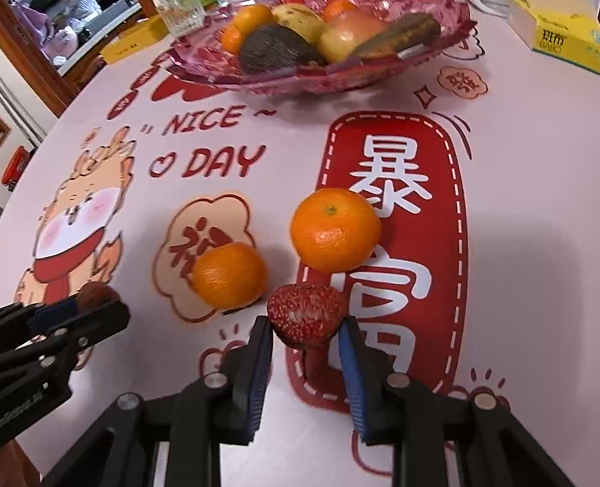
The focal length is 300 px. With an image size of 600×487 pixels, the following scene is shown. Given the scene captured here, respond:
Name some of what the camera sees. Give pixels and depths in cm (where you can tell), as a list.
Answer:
- yellow box (559, 34)
- pink glass bowl (453, 20)
- red lychee (306, 313): 11.3 cm

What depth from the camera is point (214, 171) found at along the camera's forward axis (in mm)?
219

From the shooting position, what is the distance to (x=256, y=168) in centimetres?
21.0

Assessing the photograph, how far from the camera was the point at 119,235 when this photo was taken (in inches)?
8.52

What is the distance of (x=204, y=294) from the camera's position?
0.144 meters

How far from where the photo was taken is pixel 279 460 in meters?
0.122

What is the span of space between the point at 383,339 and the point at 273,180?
5.00 inches

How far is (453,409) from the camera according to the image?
0.218ft

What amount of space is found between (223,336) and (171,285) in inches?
2.14

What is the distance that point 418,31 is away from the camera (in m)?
0.151

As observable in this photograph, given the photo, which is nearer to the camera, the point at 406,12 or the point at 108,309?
the point at 108,309

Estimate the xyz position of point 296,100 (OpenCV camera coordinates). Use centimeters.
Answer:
(-0.3, -12.7, 23.8)

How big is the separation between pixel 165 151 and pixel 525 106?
1.117 ft

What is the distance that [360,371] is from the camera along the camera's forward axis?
0.084 metres

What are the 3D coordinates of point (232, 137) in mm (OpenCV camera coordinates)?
(-57, -90, 234)

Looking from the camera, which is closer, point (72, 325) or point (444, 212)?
point (72, 325)

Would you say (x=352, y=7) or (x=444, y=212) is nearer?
(x=444, y=212)

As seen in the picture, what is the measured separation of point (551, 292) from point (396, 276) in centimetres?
10.0
